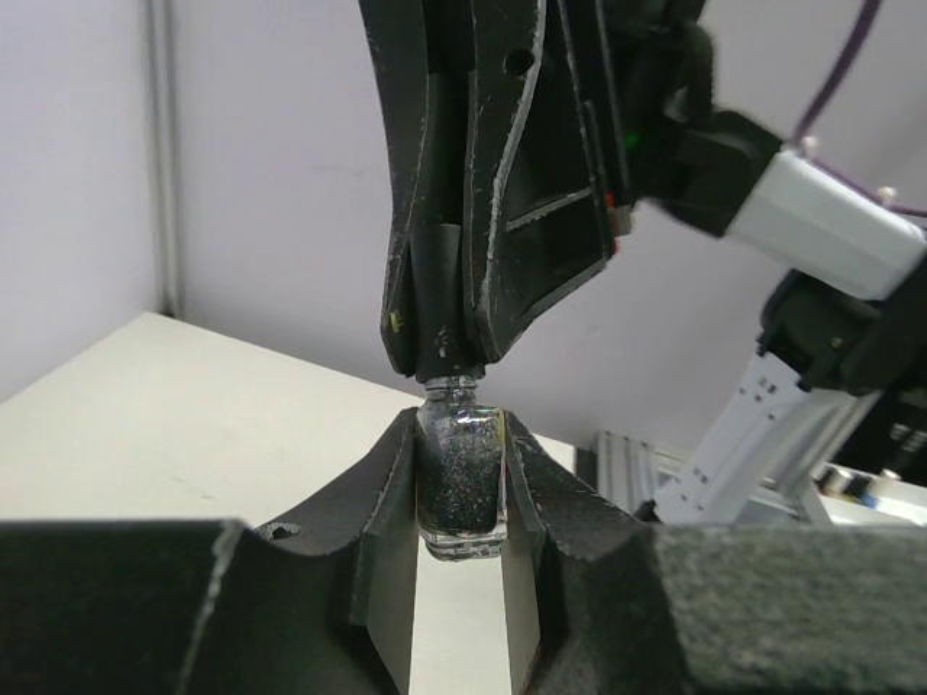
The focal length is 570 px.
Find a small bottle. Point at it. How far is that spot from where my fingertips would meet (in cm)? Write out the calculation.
Where the fingertips would meet: pixel (460, 421), depth ≈ 14.9 cm
Small bottle: pixel (461, 433), depth ≈ 12.3 cm
Forward = object depth − fingertip depth = 12.3 − 14.9 = -2.6 cm
Right of the fingertips ≈ 0.0 cm
Down from the fingertips ≈ 0.0 cm
Straight-line distance = √(forward² + right² + down²) = √((-2.6)² + 0.0² + 0.0²) = 2.6 cm
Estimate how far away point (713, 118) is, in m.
0.26
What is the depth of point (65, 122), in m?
0.64
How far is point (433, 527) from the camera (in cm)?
12.2
